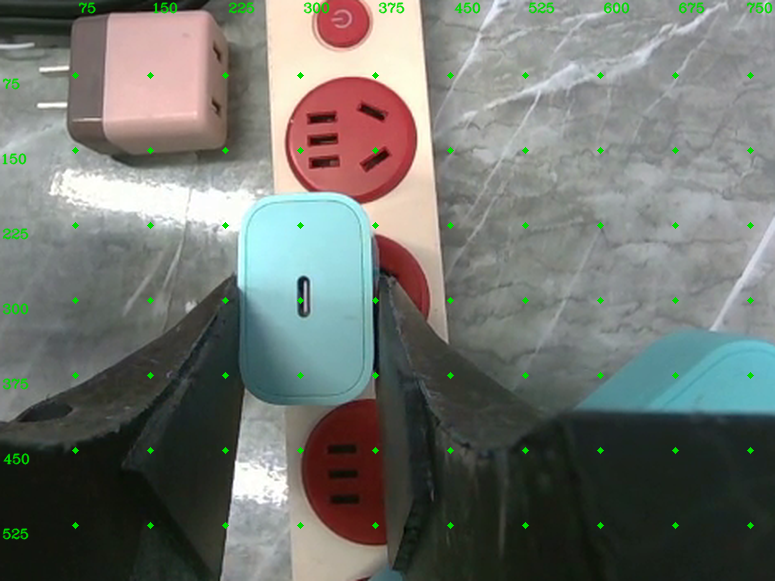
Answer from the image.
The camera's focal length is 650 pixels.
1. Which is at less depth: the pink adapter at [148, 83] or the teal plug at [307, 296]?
teal plug
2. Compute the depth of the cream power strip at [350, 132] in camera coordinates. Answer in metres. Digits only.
0.178
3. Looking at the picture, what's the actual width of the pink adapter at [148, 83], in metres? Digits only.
0.048
